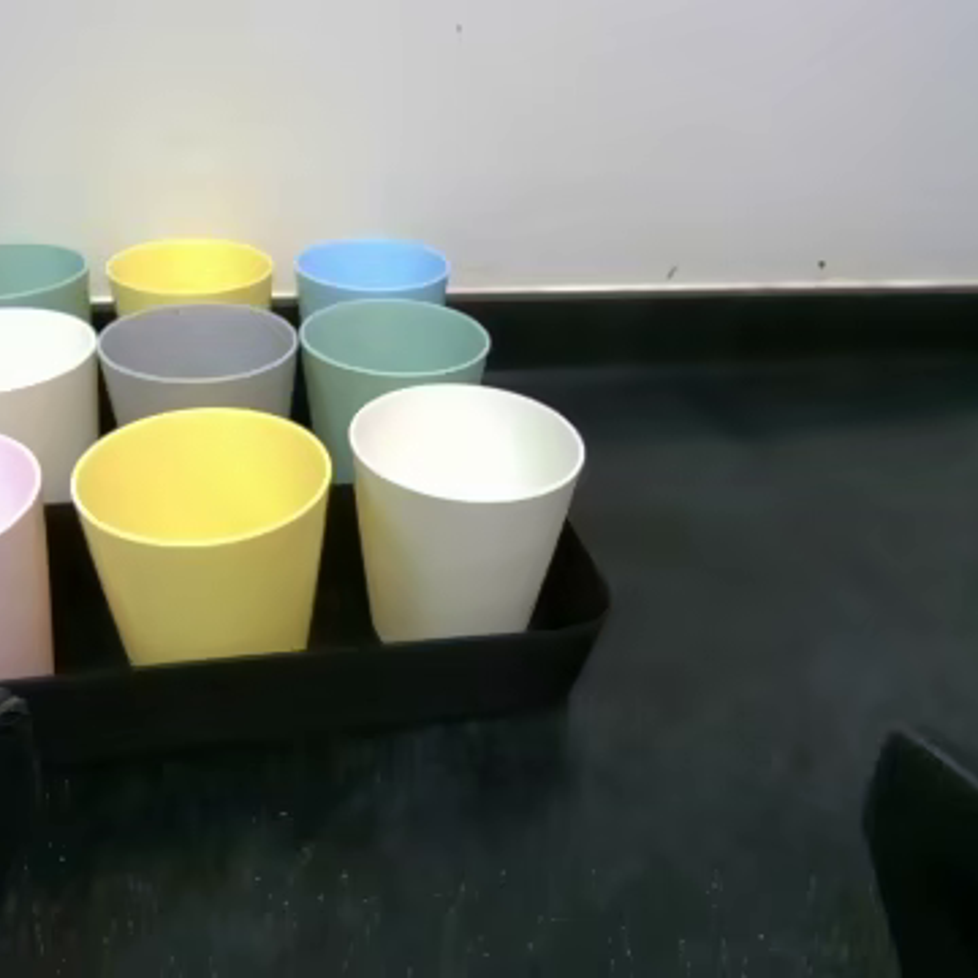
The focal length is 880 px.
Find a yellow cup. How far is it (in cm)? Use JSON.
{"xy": [196, 479], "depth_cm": 28.9}
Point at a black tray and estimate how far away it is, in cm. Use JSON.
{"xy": [349, 683], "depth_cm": 26.6}
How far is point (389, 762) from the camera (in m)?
0.277
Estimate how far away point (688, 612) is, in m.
0.350
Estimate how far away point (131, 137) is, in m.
0.429
